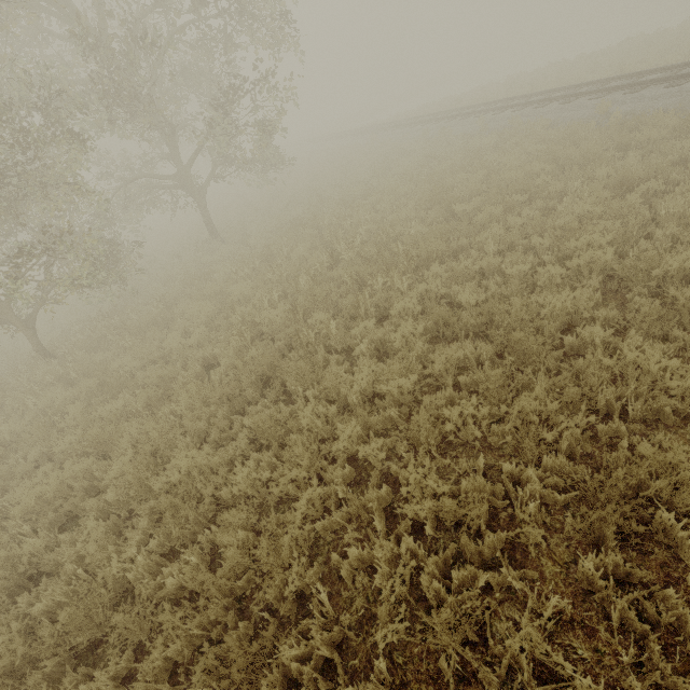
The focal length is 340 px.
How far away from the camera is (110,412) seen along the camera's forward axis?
7480 mm

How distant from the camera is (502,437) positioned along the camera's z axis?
4176 millimetres

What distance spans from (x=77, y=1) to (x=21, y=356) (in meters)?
33.4

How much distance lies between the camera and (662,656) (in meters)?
2.25

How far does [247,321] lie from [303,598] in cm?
580

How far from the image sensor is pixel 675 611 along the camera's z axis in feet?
8.08

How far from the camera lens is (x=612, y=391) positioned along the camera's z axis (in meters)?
3.88

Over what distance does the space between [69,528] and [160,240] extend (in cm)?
1923

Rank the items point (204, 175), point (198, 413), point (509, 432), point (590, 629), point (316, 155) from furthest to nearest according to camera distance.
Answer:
1. point (204, 175)
2. point (316, 155)
3. point (198, 413)
4. point (509, 432)
5. point (590, 629)

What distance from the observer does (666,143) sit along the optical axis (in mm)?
7984

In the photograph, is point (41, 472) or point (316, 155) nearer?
point (41, 472)

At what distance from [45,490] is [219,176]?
14.8 m

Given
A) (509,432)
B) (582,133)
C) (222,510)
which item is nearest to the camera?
(509,432)

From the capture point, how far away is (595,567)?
9.28 feet

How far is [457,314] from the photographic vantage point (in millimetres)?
5750

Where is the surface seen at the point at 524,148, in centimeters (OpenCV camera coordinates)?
(594, -651, 1142)

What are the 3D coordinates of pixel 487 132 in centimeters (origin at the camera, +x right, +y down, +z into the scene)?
(642, -957, 1550)

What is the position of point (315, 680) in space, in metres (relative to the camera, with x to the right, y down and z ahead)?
(-0.26, 2.90, 2.98)

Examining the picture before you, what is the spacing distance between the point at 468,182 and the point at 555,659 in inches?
469

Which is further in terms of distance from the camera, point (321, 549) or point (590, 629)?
point (321, 549)

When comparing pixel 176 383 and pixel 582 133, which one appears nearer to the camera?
pixel 176 383

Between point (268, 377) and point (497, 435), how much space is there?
435 centimetres

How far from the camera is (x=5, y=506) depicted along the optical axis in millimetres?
6316
